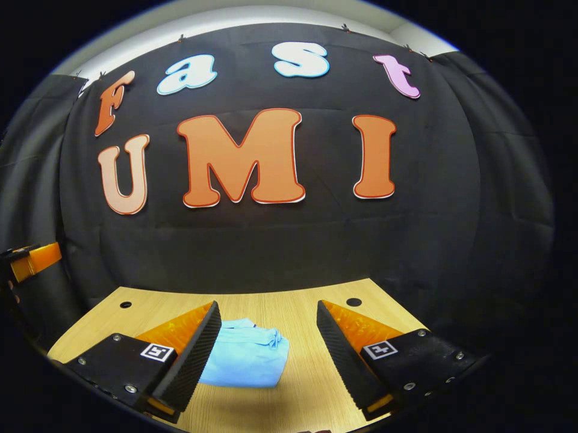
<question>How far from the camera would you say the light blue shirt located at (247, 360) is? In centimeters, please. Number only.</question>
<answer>31.4</answer>
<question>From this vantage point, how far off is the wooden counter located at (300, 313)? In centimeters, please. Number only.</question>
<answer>53.0</answer>
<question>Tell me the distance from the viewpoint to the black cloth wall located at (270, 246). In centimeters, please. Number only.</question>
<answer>60.2</answer>
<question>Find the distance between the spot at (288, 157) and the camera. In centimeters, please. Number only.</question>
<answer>52.8</answer>
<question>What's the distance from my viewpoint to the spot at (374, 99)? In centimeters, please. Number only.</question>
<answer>51.8</answer>
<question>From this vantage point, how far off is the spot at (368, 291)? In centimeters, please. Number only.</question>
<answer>61.7</answer>
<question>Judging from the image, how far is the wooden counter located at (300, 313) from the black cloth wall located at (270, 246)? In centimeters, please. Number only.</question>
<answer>26.1</answer>
